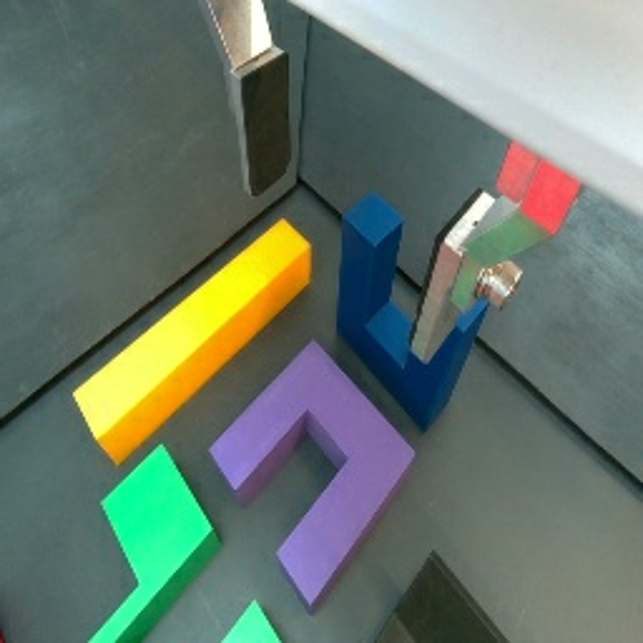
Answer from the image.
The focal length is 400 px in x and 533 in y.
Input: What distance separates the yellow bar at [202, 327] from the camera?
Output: The camera is 30.3 centimetres from the yellow bar at [202, 327].
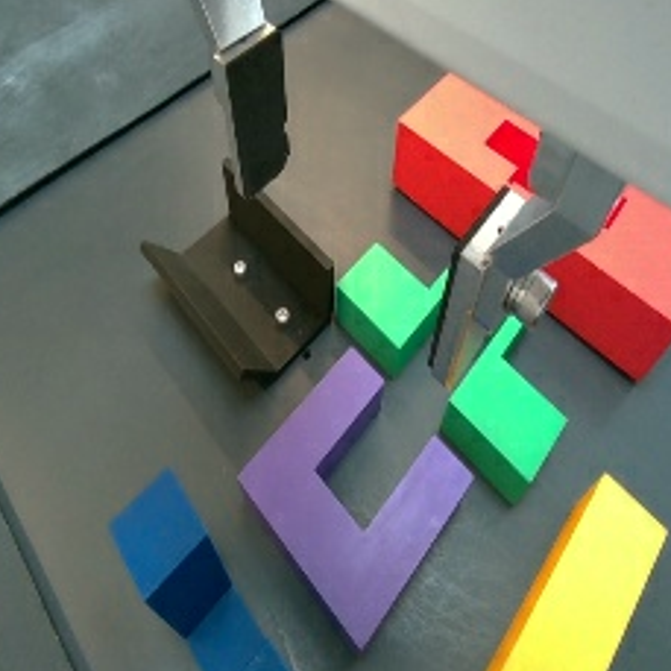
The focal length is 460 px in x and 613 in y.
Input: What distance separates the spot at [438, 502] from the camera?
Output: The camera is 26.3 centimetres from the spot at [438, 502].
